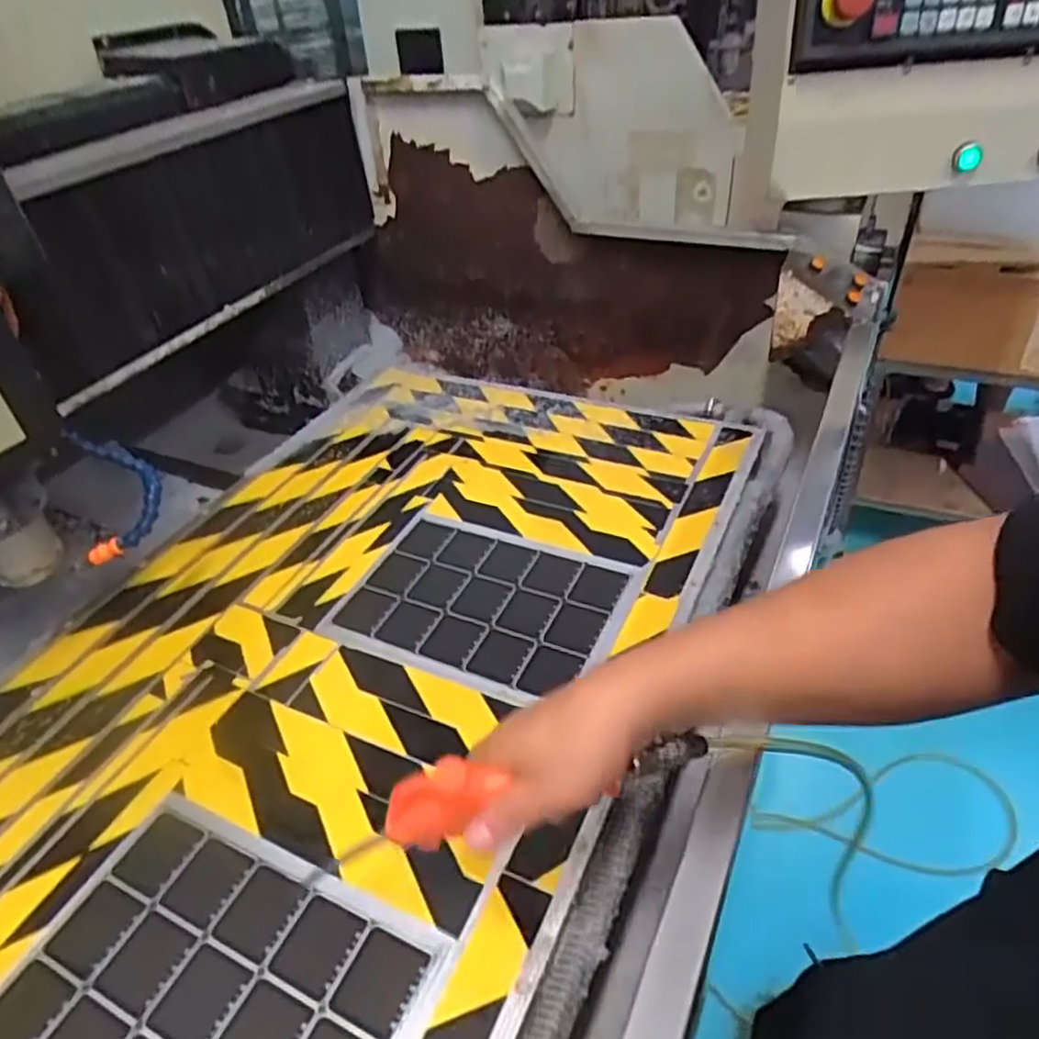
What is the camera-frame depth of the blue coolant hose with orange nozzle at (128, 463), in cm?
71.4
